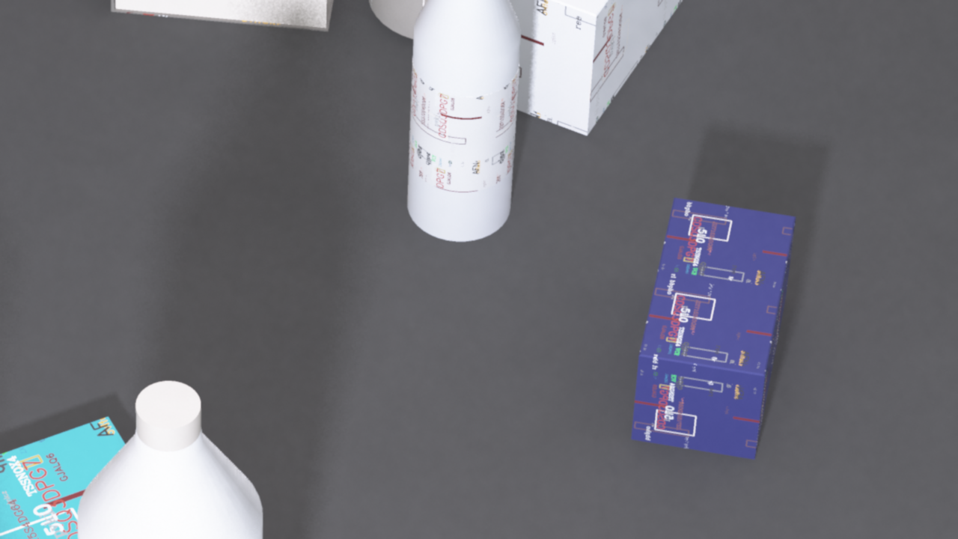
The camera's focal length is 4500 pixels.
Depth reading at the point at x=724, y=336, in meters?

2.46m

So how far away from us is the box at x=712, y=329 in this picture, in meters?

2.46m

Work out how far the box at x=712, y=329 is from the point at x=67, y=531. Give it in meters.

0.37m

